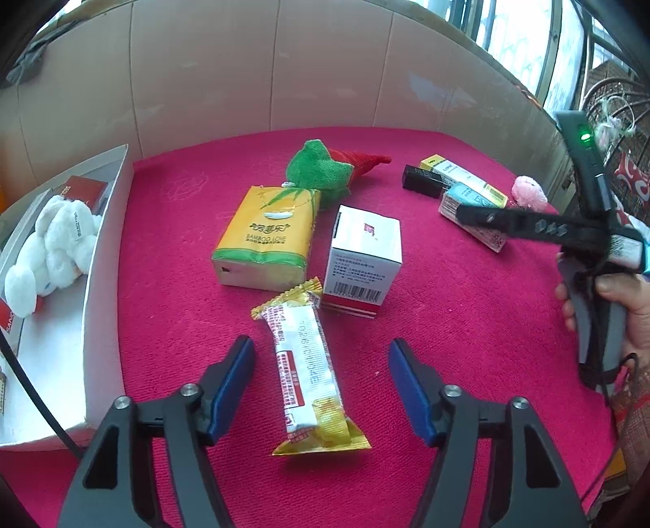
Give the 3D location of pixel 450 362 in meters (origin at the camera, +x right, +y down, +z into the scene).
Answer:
(0.075, 0.051, 0.126)

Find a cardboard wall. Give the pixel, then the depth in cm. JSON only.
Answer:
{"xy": [284, 65], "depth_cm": 25.8}

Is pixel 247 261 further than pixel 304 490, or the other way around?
pixel 247 261

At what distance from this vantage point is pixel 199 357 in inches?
4.48

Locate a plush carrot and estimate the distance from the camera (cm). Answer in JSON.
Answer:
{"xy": [325, 167], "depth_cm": 17.0}

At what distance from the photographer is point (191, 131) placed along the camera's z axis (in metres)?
0.271

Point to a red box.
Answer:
[83,191]

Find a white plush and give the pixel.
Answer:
(57, 248)

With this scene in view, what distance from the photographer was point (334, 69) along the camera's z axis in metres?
0.290

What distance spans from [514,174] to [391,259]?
20.33 inches

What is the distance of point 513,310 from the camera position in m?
0.155

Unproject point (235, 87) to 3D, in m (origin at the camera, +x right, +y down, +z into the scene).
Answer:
(-0.118, -0.256, 0.254)

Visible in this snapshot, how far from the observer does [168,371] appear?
105 mm

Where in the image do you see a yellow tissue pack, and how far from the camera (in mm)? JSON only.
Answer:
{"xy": [266, 236], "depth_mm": 136}

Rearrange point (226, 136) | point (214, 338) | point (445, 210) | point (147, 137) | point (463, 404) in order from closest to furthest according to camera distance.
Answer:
point (463, 404) < point (214, 338) < point (445, 210) < point (147, 137) < point (226, 136)

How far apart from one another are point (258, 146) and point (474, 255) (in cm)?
27.9

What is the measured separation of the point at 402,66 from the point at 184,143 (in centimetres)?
39.4

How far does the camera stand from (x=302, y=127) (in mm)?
350

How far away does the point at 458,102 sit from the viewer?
42.6 centimetres

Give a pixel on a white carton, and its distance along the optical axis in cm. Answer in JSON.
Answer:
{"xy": [366, 260], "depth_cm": 10.8}

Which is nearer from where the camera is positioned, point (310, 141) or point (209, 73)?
point (310, 141)

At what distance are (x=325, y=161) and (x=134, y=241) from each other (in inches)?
6.46

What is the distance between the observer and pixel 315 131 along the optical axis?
1.126 feet
